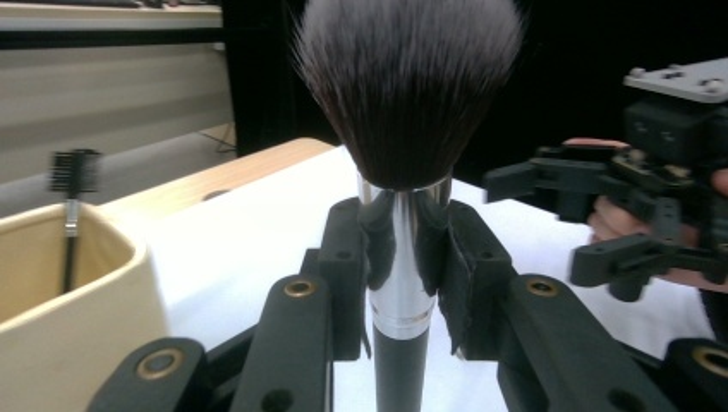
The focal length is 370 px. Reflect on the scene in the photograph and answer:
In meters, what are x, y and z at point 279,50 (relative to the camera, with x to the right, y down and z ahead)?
(-0.292, -0.537, 1.285)

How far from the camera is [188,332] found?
0.884 feet

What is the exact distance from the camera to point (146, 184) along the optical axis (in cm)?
166.3

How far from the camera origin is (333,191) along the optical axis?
1.565 ft

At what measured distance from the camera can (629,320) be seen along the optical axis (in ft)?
1.106

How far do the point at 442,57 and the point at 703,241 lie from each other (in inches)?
8.87

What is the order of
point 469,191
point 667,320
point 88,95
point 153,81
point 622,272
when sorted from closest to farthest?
point 622,272 → point 667,320 → point 469,191 → point 88,95 → point 153,81

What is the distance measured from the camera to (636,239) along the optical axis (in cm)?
18.6

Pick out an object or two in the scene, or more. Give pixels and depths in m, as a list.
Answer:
- small spoolie brush (69, 175): 0.201 m

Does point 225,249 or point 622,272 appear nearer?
point 622,272

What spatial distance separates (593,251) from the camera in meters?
0.181

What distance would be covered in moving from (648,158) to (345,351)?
249 mm

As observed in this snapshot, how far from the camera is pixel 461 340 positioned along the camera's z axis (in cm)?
8.0

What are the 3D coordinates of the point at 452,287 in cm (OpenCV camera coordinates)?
(2.0, 1.9, 8.4)

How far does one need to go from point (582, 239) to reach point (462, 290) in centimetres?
44.4

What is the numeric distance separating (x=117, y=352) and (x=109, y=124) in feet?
4.656

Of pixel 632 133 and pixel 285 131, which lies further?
pixel 285 131

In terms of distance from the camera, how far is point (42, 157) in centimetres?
117.2
